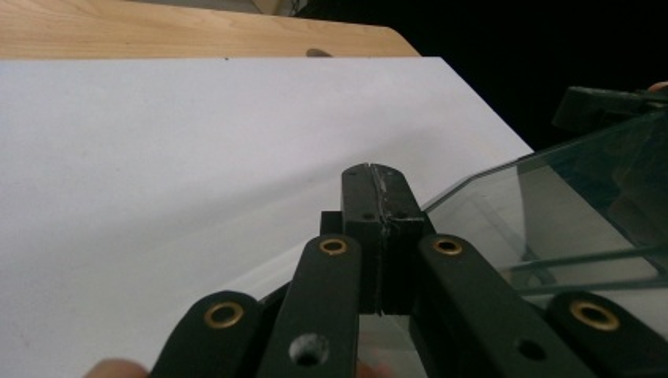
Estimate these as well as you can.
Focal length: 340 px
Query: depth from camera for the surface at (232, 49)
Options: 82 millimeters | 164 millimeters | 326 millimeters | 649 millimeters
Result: 326 millimeters
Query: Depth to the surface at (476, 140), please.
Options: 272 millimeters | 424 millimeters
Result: 424 millimeters
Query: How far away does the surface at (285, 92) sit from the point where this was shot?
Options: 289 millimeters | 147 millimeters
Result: 289 millimeters
